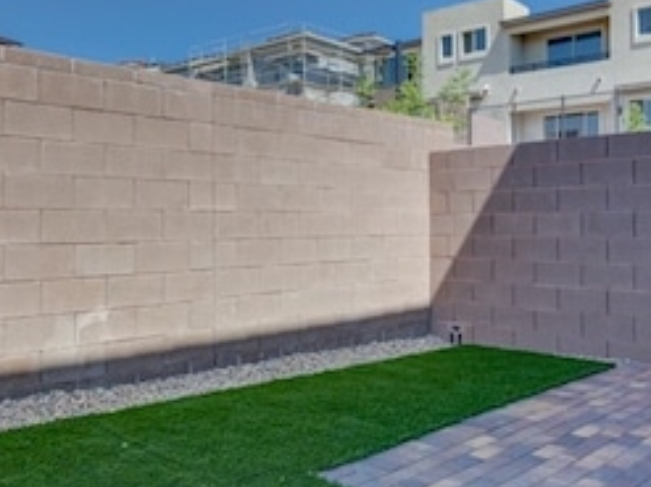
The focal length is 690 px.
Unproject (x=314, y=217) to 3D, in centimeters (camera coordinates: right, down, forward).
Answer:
(-12, -25, 622)

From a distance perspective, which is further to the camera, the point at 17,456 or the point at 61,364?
the point at 61,364

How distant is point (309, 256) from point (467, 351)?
1.72 metres

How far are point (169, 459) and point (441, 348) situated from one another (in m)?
3.74

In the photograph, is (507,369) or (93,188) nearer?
(93,188)

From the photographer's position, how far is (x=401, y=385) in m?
5.11

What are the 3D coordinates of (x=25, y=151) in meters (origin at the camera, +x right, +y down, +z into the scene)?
(-1.94, -0.60, 4.25)

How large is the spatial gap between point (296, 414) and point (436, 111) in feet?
52.0

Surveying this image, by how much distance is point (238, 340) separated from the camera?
5.62 meters

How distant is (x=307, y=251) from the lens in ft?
20.2

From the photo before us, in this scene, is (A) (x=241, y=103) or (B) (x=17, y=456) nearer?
(B) (x=17, y=456)

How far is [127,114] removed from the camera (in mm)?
4782

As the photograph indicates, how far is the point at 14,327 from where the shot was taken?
4.27 m

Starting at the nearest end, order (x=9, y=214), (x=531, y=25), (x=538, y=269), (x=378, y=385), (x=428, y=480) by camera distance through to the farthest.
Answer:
(x=428, y=480) → (x=9, y=214) → (x=378, y=385) → (x=538, y=269) → (x=531, y=25)

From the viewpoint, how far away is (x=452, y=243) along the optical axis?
7.20m

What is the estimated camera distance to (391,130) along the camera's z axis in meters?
6.92

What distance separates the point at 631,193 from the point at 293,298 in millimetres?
3033

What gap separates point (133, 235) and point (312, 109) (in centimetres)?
214

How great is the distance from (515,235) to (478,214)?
44 cm

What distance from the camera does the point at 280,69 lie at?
24024mm

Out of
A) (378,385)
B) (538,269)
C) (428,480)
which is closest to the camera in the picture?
(428,480)

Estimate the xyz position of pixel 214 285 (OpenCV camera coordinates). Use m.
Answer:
(-0.90, 0.32, 5.42)

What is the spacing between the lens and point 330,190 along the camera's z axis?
6361 millimetres
